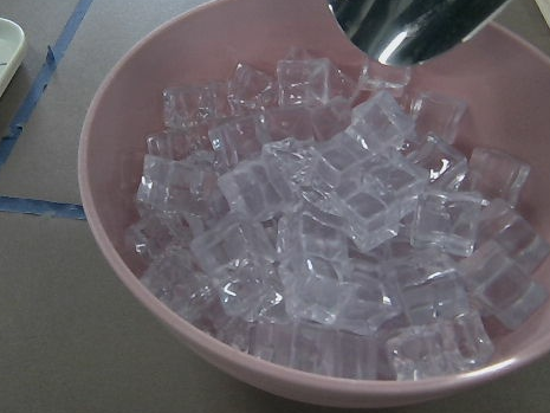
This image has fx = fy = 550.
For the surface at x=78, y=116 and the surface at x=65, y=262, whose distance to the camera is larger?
the surface at x=78, y=116
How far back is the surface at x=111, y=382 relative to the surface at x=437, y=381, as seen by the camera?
3.5 inches
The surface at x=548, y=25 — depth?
16.5 inches
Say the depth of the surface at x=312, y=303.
8.1 inches
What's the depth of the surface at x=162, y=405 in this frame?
9.4 inches
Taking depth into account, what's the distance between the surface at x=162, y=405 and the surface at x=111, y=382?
1.0 inches
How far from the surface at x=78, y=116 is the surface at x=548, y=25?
13.7 inches
